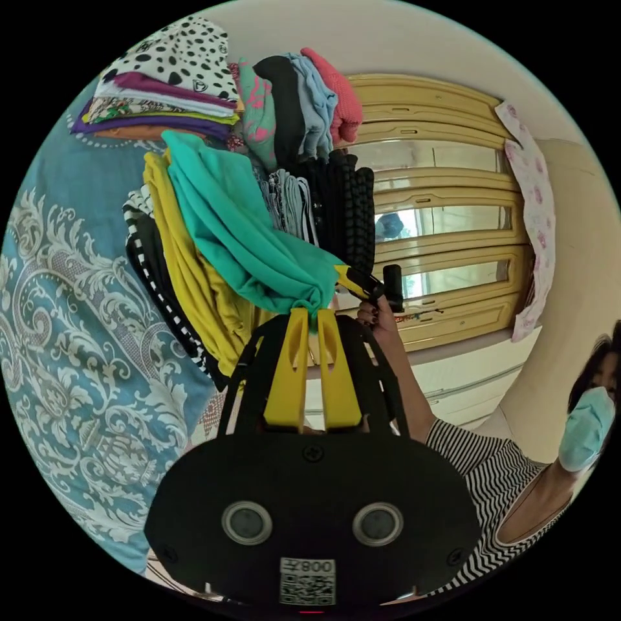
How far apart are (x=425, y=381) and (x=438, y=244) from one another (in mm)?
1754

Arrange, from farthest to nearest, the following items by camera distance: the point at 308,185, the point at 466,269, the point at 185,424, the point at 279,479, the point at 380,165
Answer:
the point at 466,269 > the point at 380,165 > the point at 308,185 > the point at 185,424 > the point at 279,479

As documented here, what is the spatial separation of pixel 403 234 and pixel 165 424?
1677mm

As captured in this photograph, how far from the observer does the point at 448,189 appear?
964 millimetres

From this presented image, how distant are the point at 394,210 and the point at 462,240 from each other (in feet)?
2.323

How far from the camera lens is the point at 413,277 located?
1459mm

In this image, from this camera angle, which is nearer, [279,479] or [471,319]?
[279,479]

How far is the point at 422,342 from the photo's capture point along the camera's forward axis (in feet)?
5.858

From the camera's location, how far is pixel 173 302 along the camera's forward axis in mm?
308

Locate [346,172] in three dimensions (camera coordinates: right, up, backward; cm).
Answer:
(13.5, 58.6, -59.6)

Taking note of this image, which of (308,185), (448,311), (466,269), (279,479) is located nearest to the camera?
(279,479)

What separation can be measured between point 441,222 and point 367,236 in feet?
3.252

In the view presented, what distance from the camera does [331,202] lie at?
0.662 meters

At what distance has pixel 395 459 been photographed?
44 mm

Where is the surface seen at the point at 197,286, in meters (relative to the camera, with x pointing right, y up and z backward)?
(-0.212, 0.056, -0.293)

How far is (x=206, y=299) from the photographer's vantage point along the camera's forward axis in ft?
1.006

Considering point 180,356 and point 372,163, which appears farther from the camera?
point 372,163

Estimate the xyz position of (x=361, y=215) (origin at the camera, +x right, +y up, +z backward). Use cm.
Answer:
(20.4, 42.3, -68.0)

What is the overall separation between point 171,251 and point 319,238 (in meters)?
0.613

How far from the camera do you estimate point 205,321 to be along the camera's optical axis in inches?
12.14

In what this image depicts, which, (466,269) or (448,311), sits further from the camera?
(448,311)

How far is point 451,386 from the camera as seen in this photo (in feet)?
6.957

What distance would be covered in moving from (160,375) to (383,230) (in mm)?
1532
